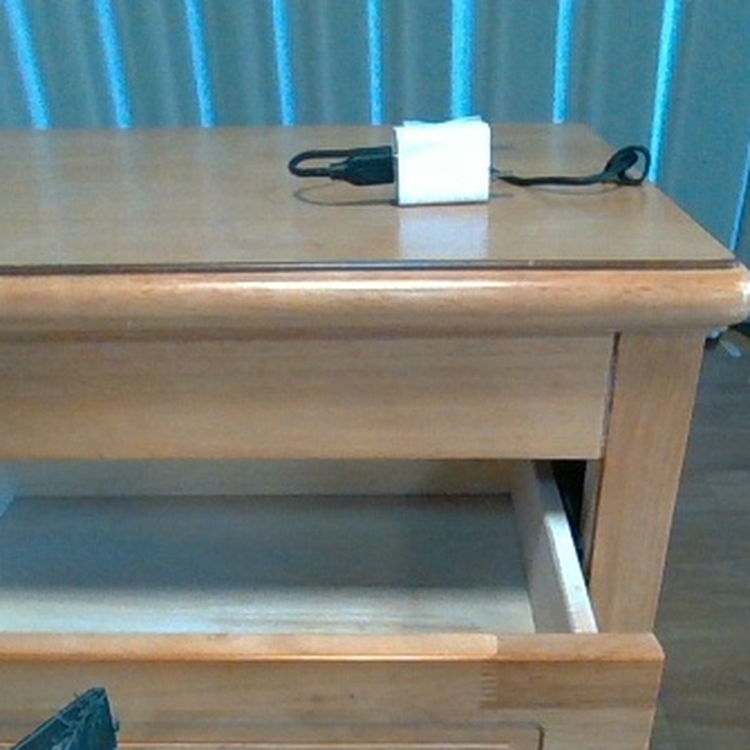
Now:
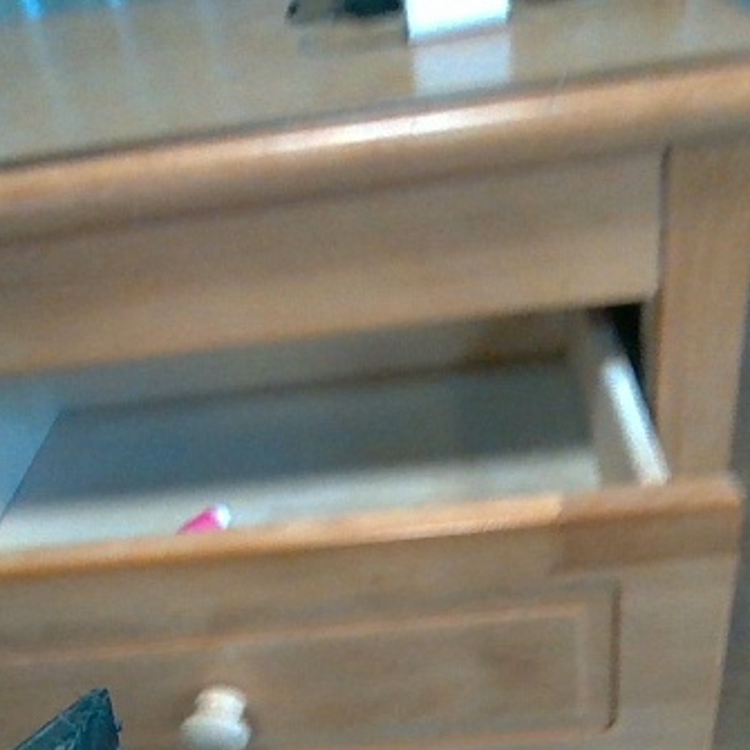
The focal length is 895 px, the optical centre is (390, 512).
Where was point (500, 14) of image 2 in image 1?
[481, 198]
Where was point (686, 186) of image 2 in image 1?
[632, 366]
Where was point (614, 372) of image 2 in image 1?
[555, 522]
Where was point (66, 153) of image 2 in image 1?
[70, 266]
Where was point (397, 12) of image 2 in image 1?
[390, 182]
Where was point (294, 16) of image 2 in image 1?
[293, 169]
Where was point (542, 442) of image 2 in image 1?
[482, 580]
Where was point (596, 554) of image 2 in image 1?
[526, 694]
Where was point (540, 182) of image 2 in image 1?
[504, 346]
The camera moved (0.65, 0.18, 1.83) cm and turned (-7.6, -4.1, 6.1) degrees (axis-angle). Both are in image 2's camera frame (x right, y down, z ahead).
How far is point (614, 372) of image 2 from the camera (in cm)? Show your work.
In image 1: (555, 522)
Lens distortion: small
With the camera's turn undone = (555, 522) rotated by (7.6, 4.1, -6.1) degrees = (618, 381)
Disparity in y = 381 - 372 = 9 px, too small to triangulate
Depth ≈ 40.3 cm
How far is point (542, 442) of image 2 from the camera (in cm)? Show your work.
In image 1: (482, 580)
Lens distortion: small
With the camera's turn undone = (482, 580) rotated by (7.6, 4.1, -6.1) degrees = (548, 448)
Disparity in x = 548 - 542 = 6 px, too small to triangulate
Depth ≈ 49.7 cm
